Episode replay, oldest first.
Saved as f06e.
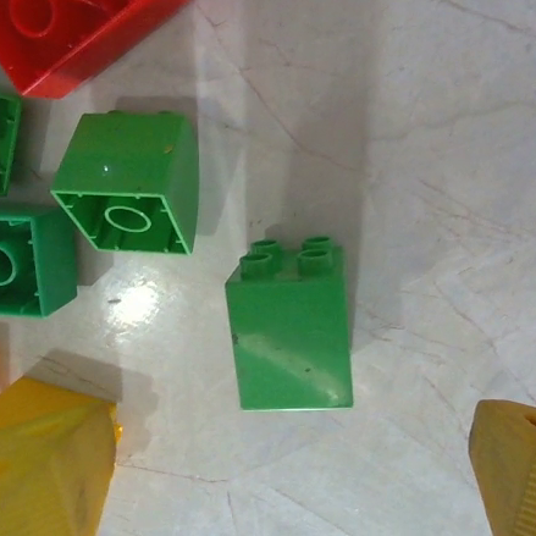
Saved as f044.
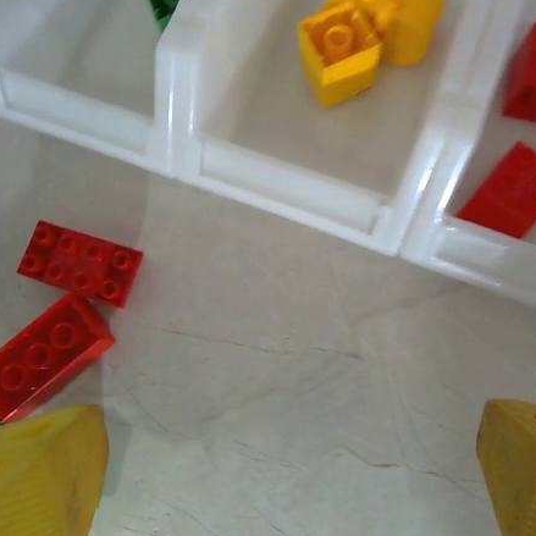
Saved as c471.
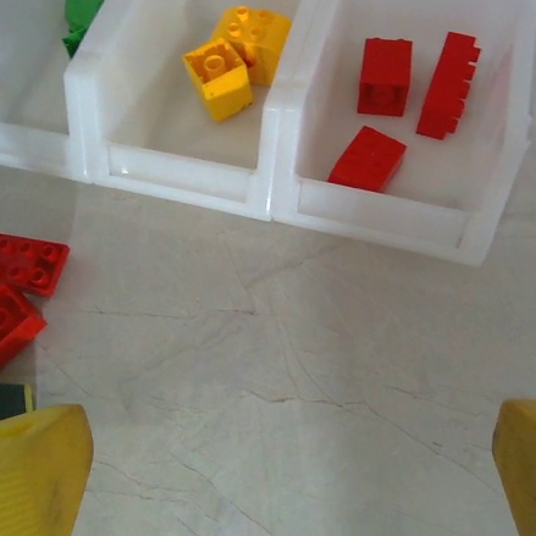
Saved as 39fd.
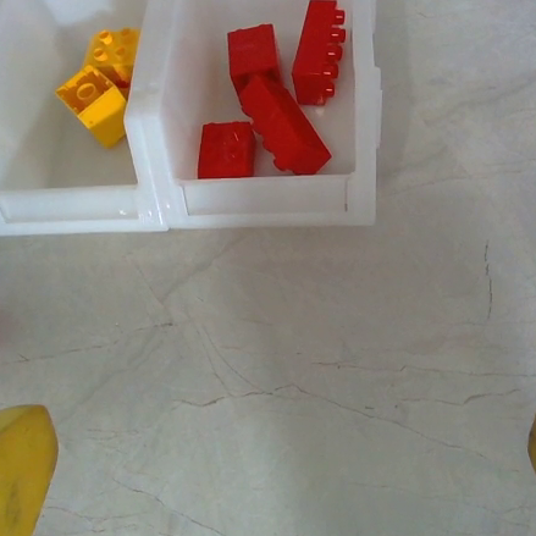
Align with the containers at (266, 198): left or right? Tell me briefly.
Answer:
I'd say left.
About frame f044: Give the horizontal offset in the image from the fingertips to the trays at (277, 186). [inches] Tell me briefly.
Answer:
Something like 0.2 inches to the left.
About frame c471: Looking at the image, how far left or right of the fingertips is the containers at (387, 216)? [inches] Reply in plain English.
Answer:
2.1 inches to the right to line up with the containers at (387, 216).
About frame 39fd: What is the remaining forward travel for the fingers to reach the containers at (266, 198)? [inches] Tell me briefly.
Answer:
About 7.1 inches, forward only.
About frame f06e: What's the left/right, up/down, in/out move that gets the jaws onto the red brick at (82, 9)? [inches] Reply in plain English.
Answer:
2.1 inches to the left, 2.9 inches up and 2.8 inches forward to reach the red brick at (82, 9).
